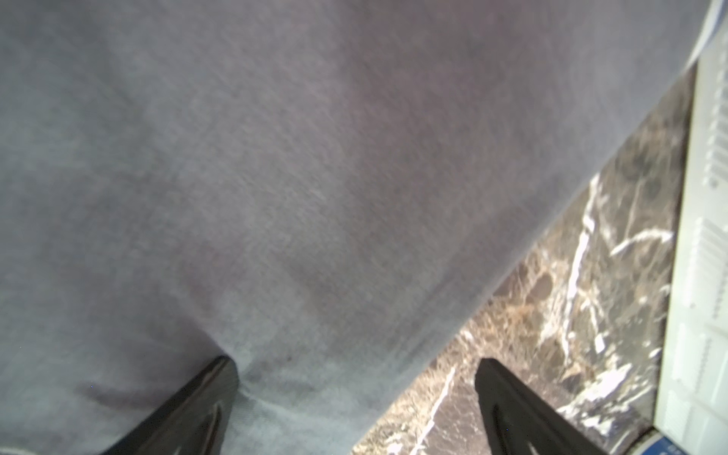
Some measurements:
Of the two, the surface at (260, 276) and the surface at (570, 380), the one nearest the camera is the surface at (260, 276).
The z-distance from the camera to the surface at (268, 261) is 3 inches.
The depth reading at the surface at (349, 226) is 3 inches.
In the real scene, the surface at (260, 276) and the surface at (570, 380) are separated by 8 inches, point to point.
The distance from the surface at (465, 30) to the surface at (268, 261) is 4 inches.
